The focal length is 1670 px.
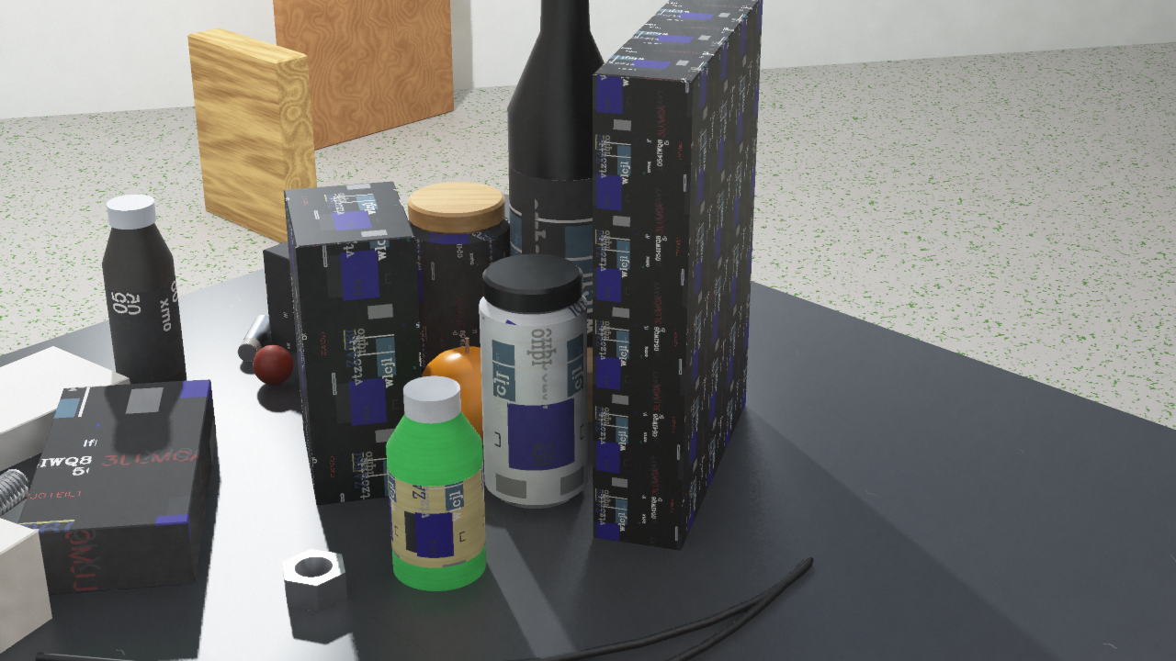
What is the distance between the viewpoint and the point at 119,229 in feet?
3.51

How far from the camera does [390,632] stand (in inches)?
34.27

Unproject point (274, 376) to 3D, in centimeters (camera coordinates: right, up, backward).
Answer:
(-21.1, -3.1, -112.0)

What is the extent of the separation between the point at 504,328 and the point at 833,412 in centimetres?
27.0

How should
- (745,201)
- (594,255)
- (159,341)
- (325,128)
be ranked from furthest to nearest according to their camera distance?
1. (325,128)
2. (159,341)
3. (745,201)
4. (594,255)

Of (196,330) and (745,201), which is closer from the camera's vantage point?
(745,201)

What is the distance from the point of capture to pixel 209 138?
3.56m

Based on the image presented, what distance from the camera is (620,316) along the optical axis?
89.2 centimetres

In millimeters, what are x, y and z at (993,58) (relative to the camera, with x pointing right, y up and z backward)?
(1167, 784, -4798)

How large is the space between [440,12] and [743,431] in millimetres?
3285

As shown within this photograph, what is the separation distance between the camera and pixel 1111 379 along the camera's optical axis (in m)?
2.91

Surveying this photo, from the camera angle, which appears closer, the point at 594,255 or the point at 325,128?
the point at 594,255

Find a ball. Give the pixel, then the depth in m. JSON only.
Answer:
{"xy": [273, 364], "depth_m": 1.118}

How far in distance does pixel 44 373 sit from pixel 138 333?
0.222 feet

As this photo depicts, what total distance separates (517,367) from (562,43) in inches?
9.01

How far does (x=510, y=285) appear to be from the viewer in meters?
0.93

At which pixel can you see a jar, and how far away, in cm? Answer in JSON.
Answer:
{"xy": [455, 259], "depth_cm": 109.7}

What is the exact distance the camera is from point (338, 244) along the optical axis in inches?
36.38

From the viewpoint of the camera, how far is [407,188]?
12.473ft
